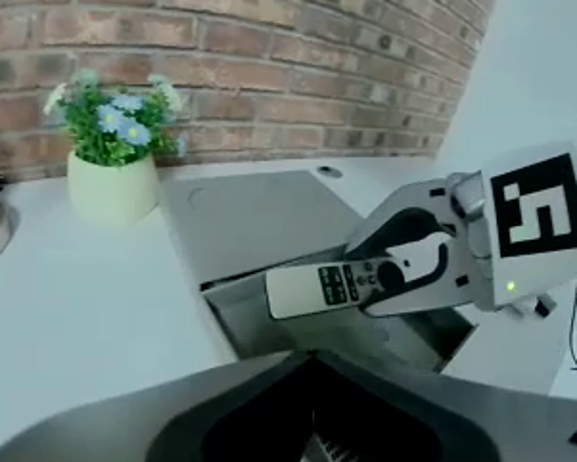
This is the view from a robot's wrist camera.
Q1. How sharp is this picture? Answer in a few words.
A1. Slightly soft and blurry.

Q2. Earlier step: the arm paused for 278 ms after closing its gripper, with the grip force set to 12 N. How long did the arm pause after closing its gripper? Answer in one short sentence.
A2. The arm paused for 278 ms.

Q3. Of point (307, 150) and the white remote control located at (323, 286), which sits deeper in the scene? Answer in a sentence.
A3. I'd go with point (307, 150).

Q4. Does the open grey container located at (219, 298) sit beyond the 10 centimetres mark from the camera?
A4. yes

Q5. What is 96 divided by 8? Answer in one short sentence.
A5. 96 divided by 8 is 12.

Q6. Looking at this photo, what's the depth of point (142, 301)? A rough figure will do. Answer in a sentence.
A6. The depth is 28 centimetres.

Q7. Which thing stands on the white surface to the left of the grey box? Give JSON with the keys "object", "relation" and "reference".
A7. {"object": "potted flowers", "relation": "next to", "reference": "grey box"}

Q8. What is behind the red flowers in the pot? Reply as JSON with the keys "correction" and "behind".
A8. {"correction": "the flowers are blue and white, not red", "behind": "a brick wall"}

